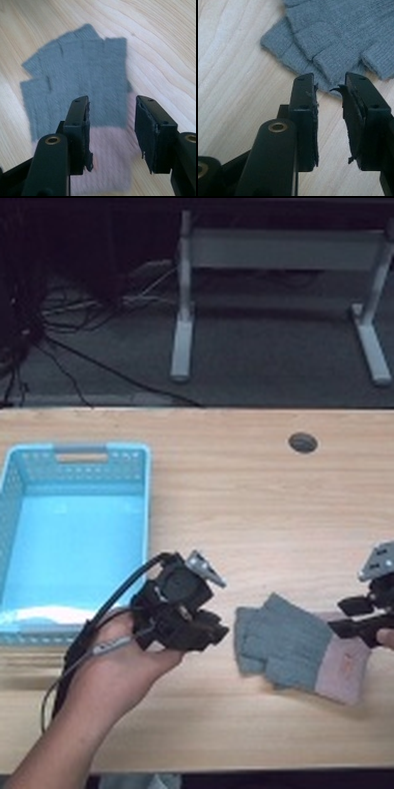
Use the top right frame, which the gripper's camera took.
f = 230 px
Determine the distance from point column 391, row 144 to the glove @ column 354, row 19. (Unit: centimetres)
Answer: About 15.8 centimetres apart.
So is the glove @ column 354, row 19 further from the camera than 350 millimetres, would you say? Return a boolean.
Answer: false
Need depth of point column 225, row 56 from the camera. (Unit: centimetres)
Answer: Estimated at 18.8 centimetres.
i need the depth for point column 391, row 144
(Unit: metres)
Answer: Close to 0.071 metres.
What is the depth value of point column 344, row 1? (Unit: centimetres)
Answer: Depth: 20.3 centimetres.
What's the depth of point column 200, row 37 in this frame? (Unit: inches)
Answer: 7.5 inches, roughly.
